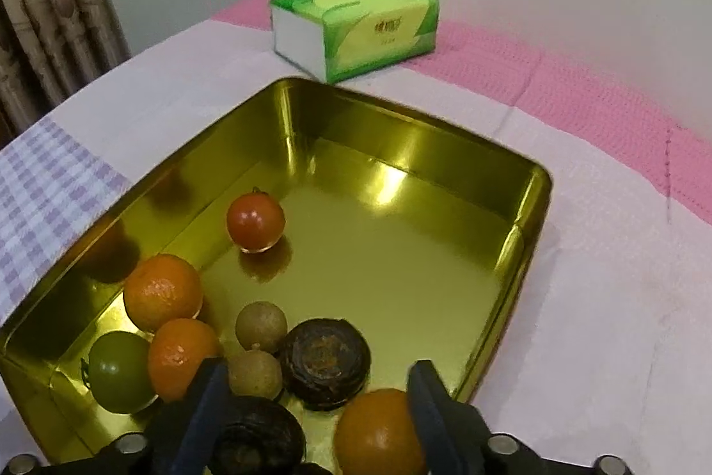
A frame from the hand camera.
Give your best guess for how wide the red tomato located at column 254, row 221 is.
about 3.0 centimetres
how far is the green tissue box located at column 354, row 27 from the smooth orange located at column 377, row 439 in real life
about 29.3 centimetres
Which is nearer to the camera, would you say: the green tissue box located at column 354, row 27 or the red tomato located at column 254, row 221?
the red tomato
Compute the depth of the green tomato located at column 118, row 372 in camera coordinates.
about 14.3 centimetres
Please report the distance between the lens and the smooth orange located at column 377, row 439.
about 11.7 centimetres
